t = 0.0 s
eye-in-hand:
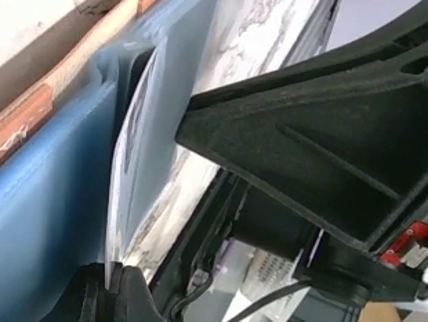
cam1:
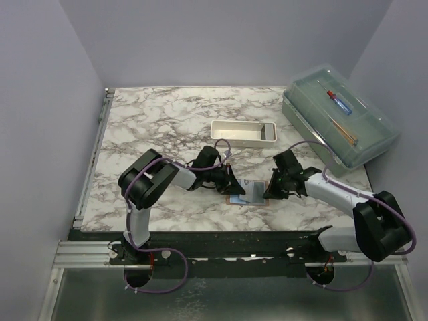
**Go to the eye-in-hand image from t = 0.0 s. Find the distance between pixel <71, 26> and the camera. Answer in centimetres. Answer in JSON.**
{"estimate_cm": 12.3}

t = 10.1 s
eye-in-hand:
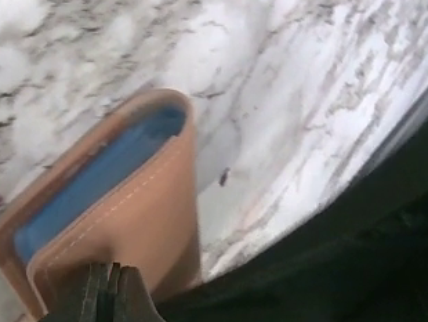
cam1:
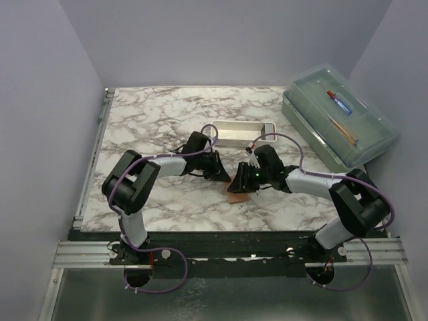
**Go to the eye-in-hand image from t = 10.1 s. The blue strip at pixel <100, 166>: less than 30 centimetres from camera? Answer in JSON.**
{"estimate": true}

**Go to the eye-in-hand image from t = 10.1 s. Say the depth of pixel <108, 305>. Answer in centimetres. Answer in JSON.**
{"estimate_cm": 11.9}

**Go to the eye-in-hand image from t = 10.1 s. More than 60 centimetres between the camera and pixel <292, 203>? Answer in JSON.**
{"estimate": false}

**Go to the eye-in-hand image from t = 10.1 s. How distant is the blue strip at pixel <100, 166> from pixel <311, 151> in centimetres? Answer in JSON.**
{"estimate_cm": 22.6}

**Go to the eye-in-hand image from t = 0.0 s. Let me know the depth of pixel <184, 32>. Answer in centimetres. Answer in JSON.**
{"estimate_cm": 15.8}

